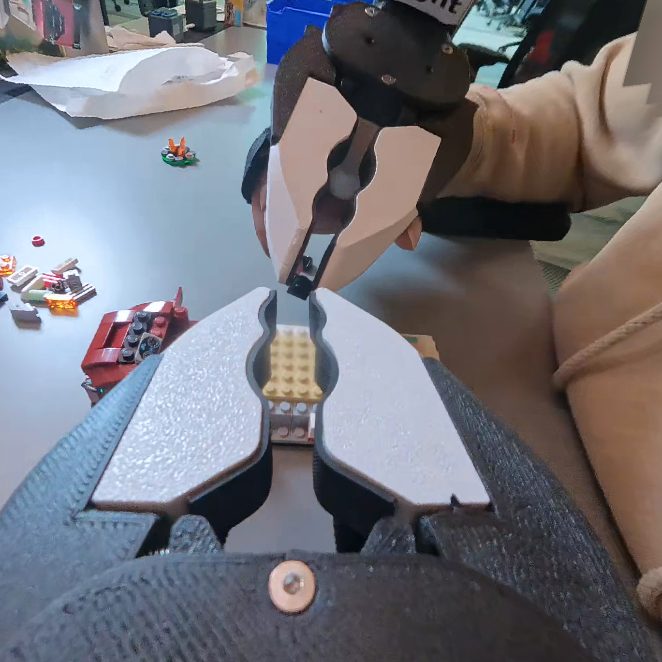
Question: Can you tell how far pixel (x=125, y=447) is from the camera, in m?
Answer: I'd estimate 0.070m.

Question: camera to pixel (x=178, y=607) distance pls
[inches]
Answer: Around 1.9in.

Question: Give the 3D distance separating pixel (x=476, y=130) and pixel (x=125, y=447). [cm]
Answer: Approximately 30.1cm.

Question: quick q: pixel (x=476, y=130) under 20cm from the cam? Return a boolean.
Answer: False

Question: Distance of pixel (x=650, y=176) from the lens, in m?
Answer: 0.306m or so.

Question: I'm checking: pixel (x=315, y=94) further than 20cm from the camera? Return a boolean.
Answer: False

